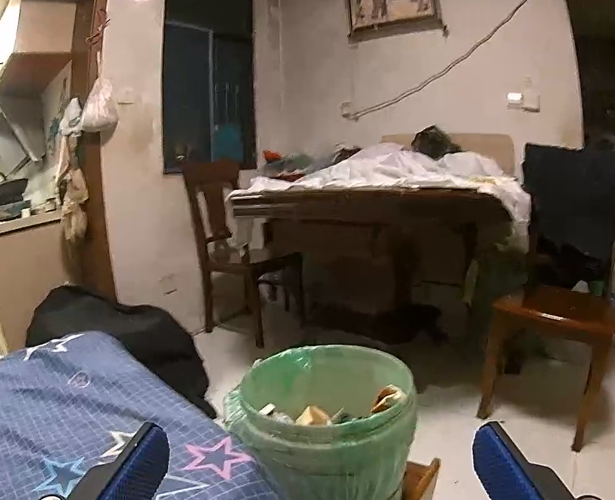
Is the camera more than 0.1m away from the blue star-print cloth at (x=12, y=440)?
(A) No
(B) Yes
(B) Yes
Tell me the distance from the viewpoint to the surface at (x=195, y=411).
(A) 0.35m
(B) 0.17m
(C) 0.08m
(A) 0.35m
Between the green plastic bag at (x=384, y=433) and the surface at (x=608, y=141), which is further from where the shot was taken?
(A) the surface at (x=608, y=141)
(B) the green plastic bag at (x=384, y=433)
(A) the surface at (x=608, y=141)
